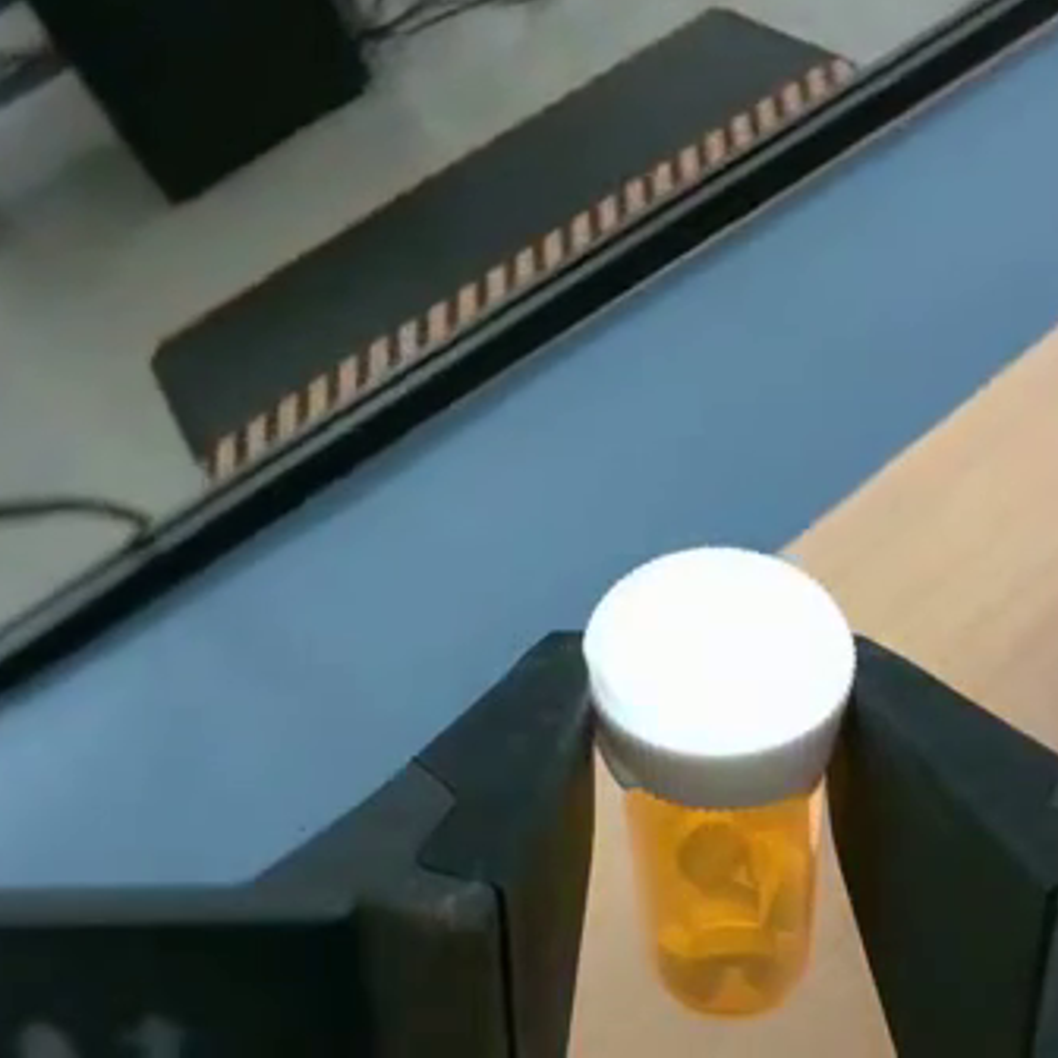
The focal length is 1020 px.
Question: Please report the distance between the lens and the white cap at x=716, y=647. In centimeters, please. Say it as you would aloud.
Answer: ten centimetres

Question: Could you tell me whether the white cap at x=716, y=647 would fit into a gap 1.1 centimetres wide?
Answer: no

